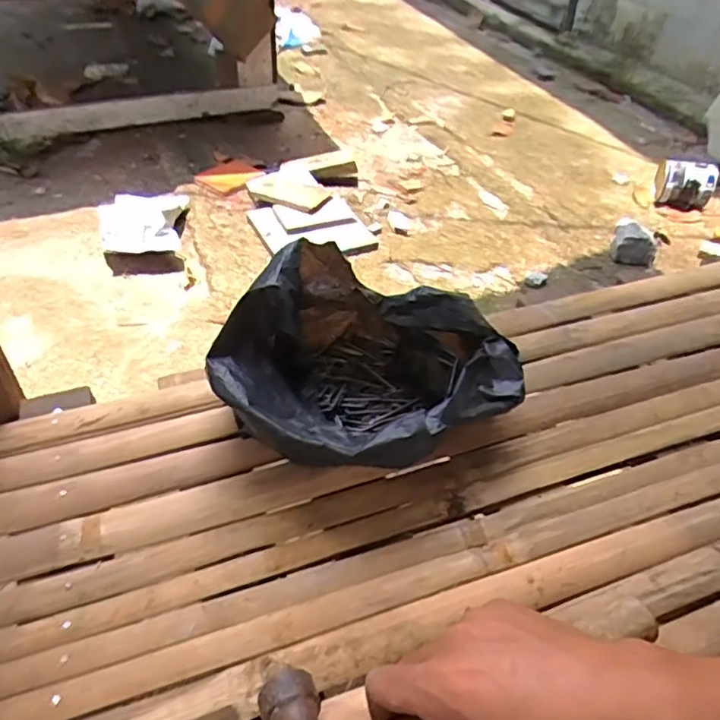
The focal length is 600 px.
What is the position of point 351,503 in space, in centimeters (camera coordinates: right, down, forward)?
(-0.6, 9.9, 41.5)

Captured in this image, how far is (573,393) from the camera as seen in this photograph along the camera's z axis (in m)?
0.494

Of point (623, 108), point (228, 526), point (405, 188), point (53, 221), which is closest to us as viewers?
point (228, 526)

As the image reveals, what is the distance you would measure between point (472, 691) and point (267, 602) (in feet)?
0.477

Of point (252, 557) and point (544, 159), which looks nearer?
point (252, 557)

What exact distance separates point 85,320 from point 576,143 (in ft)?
5.246

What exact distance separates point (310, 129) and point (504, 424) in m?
1.558

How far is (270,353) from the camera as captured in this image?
1.377 feet

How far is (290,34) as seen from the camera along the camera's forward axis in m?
2.183

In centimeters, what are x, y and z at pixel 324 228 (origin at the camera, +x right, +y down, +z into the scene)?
(-8.3, -30.9, 142.7)

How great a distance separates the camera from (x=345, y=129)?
1813 millimetres

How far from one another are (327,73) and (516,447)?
1.856 metres

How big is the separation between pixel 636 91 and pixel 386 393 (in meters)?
2.529

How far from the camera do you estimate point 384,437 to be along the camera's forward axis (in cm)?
36.6

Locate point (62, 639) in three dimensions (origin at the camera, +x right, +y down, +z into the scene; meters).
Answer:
(-0.171, 0.161, 0.348)

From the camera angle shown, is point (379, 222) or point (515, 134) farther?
point (515, 134)

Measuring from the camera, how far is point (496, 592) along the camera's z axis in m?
0.376

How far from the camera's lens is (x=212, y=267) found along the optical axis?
1.333 m

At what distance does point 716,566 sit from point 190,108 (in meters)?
1.714

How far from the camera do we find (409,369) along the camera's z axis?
46.8 centimetres

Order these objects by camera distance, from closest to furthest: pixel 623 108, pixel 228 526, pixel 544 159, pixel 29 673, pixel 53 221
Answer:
pixel 29 673
pixel 228 526
pixel 53 221
pixel 544 159
pixel 623 108

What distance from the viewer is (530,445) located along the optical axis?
0.459m

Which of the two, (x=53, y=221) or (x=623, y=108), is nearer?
(x=53, y=221)
